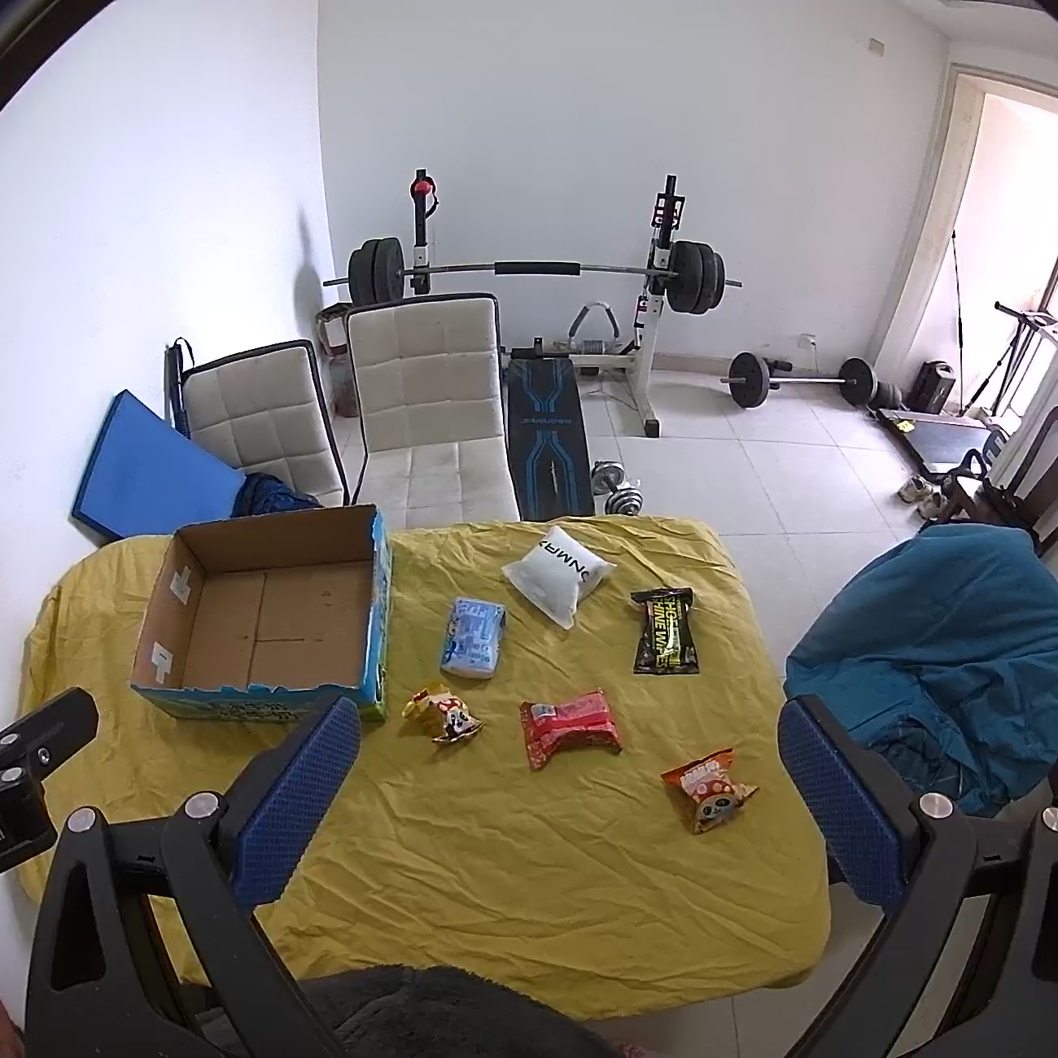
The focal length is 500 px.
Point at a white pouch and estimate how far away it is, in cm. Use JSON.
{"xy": [557, 573], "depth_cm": 62.7}
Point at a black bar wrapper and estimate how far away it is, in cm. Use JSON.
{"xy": [664, 630], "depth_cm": 60.6}
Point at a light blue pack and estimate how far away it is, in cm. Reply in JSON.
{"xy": [476, 636], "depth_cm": 57.4}
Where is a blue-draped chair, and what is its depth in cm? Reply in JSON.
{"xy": [948, 626], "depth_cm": 71.8}
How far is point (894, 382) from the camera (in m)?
2.473
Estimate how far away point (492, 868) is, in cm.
43.3
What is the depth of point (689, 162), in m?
1.590
